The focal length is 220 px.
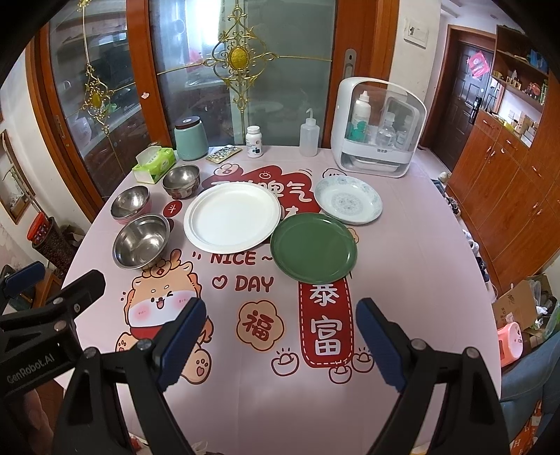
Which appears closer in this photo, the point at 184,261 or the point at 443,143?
the point at 184,261

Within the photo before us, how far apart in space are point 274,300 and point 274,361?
0.362 ft

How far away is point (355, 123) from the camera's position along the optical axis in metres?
0.509

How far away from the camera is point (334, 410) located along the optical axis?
0.830 ft

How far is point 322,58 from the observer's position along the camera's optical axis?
48.8 cm

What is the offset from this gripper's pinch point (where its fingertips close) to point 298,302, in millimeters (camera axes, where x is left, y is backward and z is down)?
(-30, -243, 74)

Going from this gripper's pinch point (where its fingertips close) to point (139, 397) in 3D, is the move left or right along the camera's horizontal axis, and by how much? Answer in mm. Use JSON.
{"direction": "left", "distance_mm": 47}

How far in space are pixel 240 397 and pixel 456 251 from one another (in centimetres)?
61.5

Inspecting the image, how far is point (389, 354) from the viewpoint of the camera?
0.074 metres

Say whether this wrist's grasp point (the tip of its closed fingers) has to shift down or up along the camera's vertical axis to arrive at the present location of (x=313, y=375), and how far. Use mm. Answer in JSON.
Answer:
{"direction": "down", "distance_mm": 179}

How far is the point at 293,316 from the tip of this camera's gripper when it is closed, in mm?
247

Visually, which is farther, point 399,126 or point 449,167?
point 449,167

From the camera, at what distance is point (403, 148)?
20.76 inches

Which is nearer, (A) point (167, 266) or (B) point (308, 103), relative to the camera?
(A) point (167, 266)

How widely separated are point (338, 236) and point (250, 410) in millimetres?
374

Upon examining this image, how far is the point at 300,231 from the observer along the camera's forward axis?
457 millimetres

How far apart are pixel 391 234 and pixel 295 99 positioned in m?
0.535

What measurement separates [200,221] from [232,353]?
0.311 metres

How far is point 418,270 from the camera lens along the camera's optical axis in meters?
0.412

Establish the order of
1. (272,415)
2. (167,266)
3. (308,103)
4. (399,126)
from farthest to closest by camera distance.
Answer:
(308,103), (399,126), (167,266), (272,415)

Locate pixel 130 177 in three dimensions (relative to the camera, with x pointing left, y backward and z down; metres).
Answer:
(0.554, -0.621, -0.232)

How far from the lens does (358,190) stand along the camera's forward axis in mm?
547

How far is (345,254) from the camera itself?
1.381 ft

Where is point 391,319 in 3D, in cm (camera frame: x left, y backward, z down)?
(-21.0, -34.8, 14.8)

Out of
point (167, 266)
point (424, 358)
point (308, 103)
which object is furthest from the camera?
point (308, 103)

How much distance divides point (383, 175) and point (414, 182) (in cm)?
13.0

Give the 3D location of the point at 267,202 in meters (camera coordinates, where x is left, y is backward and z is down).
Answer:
(0.033, -0.513, -0.092)
